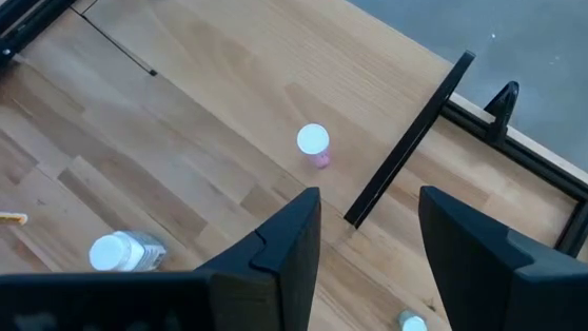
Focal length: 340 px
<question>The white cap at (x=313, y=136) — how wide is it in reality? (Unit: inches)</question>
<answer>1.0 in</answer>
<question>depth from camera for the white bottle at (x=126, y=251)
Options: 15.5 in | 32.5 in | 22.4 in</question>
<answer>15.5 in</answer>
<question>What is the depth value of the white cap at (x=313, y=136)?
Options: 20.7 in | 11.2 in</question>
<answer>11.2 in</answer>
